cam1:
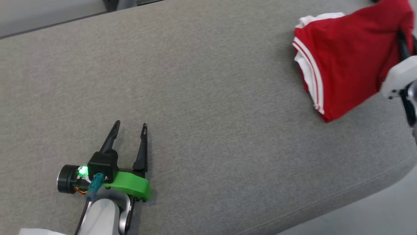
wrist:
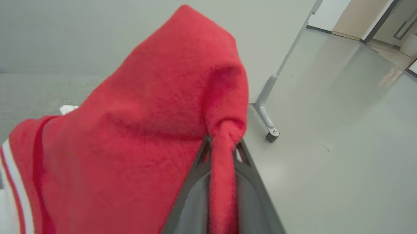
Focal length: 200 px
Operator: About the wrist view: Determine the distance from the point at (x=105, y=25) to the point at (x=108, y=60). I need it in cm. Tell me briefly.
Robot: It's about 10.9 cm.
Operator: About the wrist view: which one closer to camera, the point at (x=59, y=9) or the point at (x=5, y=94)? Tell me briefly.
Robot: The point at (x=5, y=94) is closer to the camera.
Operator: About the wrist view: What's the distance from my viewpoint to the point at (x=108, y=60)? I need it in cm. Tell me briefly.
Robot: It's 63.5 cm away.
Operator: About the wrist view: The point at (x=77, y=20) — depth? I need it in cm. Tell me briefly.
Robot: I'd estimate 53.2 cm.
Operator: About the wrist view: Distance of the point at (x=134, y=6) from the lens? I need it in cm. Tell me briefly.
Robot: About 55.4 cm from the camera.
